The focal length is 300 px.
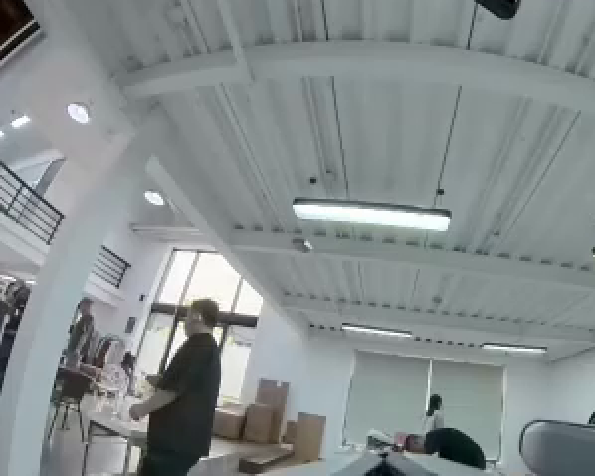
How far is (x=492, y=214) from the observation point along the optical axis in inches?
84.62

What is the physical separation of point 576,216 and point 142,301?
786.1cm

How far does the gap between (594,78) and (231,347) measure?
6.59 meters

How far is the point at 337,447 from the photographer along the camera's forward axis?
4.63 m

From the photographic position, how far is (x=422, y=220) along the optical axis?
2.00 m

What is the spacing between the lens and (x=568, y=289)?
2.61 meters

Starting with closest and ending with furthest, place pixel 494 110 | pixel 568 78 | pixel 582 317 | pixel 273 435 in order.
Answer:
pixel 568 78 → pixel 494 110 → pixel 582 317 → pixel 273 435

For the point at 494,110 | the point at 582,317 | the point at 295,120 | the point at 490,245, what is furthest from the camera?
the point at 582,317

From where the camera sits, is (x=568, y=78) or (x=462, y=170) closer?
(x=568, y=78)

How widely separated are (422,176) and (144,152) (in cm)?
198.9

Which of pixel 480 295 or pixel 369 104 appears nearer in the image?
pixel 369 104

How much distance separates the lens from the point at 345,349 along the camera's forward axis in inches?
214.21

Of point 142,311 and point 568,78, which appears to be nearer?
point 568,78

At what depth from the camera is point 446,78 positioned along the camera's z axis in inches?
50.49

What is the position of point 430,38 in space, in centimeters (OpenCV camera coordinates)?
(58.9, -103.0, 133.2)

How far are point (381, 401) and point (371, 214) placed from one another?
14.053 ft

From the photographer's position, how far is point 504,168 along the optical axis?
5.830 feet

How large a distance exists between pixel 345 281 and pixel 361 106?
2.60 metres

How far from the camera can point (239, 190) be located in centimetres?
287.8

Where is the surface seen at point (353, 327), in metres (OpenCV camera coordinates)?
(0.875, 1.451, 4.700)

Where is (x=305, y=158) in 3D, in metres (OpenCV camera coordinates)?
(0.048, -0.598, 2.323)

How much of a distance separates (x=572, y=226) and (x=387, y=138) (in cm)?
175.1

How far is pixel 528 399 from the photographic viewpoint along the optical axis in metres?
3.95
